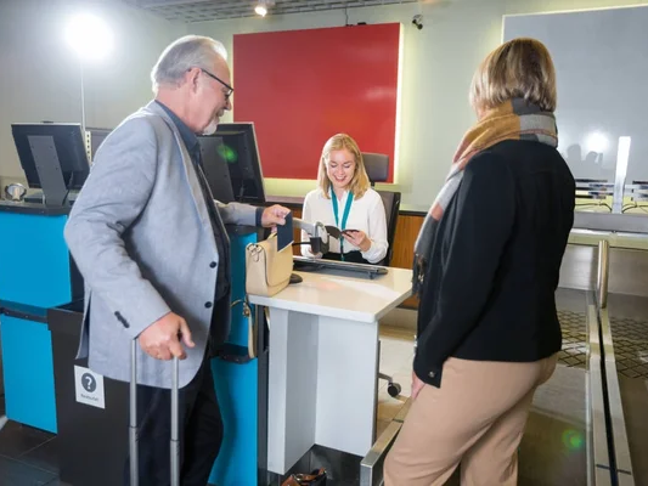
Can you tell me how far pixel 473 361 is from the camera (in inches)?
45.9

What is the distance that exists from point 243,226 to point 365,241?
785 millimetres

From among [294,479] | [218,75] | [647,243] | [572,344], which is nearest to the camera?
[218,75]

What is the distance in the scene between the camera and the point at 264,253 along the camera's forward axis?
173cm

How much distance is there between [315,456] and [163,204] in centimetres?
130

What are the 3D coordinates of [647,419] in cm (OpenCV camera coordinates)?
(127, 69, 205)

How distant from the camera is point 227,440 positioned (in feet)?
6.49

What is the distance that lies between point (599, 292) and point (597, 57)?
6.27ft

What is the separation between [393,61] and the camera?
15.1ft

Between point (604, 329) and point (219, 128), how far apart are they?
84.2 inches

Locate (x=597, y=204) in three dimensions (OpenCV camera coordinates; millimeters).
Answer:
(2106, -295, 4038)

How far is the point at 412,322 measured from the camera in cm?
425

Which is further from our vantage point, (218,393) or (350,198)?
(350,198)

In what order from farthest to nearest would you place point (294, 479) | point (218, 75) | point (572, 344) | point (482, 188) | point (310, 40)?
point (310, 40) → point (572, 344) → point (294, 479) → point (218, 75) → point (482, 188)

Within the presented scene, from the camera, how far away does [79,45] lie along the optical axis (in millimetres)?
4336

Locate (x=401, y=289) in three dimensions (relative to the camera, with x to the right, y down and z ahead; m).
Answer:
(0.28, 0.17, 1.94)

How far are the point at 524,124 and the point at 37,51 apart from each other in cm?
460

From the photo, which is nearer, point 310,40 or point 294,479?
point 294,479

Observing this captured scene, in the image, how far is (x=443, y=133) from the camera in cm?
463

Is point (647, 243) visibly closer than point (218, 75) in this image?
No

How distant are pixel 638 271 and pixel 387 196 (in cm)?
168

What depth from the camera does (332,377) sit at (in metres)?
2.08

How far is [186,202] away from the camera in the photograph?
4.55 ft
